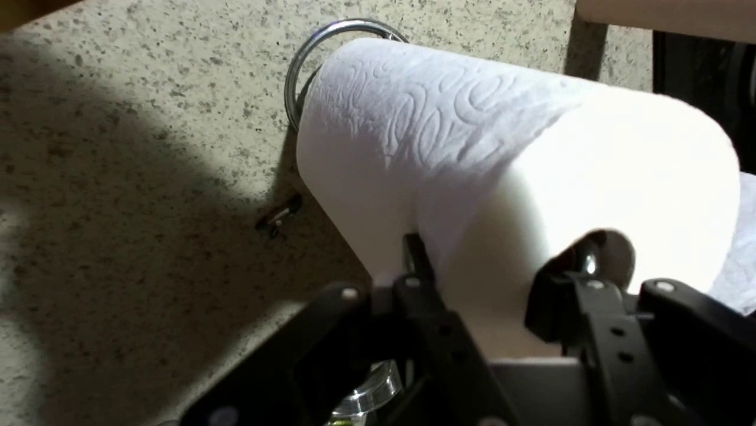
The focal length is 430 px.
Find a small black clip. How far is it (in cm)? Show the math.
Location: (271, 222)
Edge pixels: (265, 229), (300, 194)
Size in pixels = sqrt((300 - 265)**2 + (229 - 194)**2) = 49 px
Real size ~ 5.3 cm
Depth = focal length * real size / size in pixels = 430 * 5.3 / 49 = 46.5 cm
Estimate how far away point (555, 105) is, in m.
0.124
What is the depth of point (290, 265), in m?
0.486
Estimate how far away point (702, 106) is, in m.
0.503
